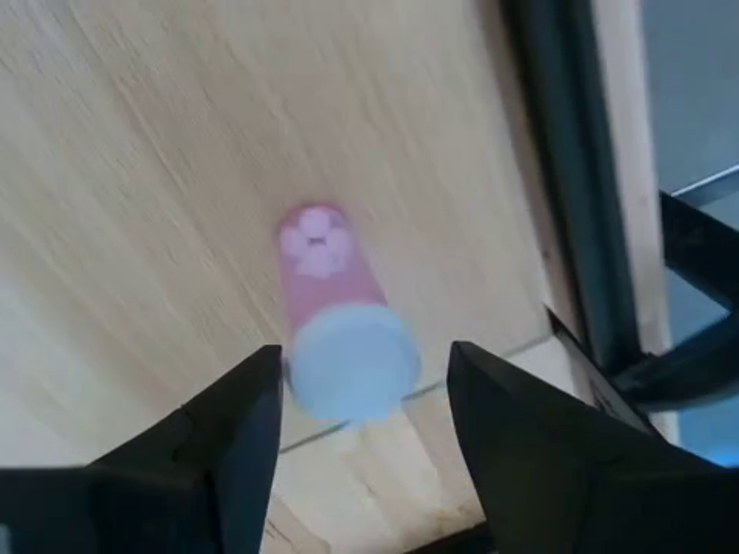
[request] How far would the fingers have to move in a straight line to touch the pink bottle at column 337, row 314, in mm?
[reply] It's 17 mm.
